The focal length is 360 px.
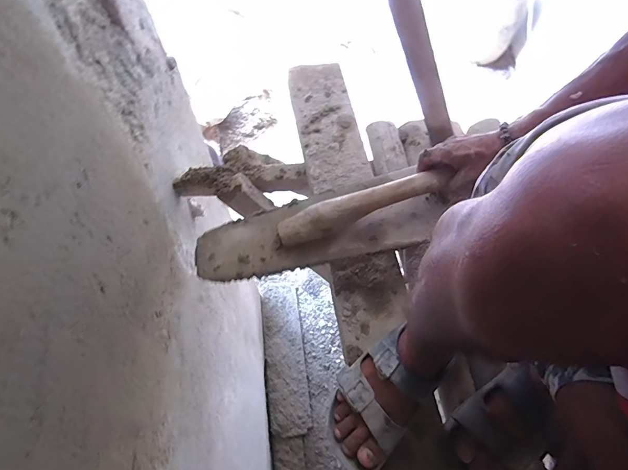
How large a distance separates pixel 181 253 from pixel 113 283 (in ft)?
0.982

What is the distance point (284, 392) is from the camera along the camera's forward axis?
2406 mm

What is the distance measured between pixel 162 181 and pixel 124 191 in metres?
0.182

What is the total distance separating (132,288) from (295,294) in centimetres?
223.0

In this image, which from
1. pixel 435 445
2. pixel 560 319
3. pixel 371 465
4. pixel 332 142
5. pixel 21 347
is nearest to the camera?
pixel 560 319

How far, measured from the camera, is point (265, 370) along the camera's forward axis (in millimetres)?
2387

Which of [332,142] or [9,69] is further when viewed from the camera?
[332,142]

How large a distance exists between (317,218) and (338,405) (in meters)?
0.260

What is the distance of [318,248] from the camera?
1.796ft

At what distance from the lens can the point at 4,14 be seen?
280 millimetres

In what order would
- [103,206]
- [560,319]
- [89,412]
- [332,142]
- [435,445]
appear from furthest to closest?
1. [332,142]
2. [435,445]
3. [103,206]
4. [89,412]
5. [560,319]

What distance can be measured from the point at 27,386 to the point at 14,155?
17.5 centimetres

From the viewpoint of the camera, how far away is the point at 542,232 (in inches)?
5.03

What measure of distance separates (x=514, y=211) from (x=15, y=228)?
33.5cm

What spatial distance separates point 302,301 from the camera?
2.667 meters

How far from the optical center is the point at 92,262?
38.3 centimetres

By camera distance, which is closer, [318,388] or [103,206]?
[103,206]

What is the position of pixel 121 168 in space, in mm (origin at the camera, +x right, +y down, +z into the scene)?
(-247, -86, 470)

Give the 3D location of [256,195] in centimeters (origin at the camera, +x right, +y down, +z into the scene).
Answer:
(-11.2, -7.7, 70.9)

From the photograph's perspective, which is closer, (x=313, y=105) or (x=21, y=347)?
(x=21, y=347)

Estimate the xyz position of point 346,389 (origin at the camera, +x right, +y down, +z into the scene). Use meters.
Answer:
(0.043, 0.206, 0.484)

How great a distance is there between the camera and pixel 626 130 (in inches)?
4.80

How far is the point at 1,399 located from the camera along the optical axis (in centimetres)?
25.3
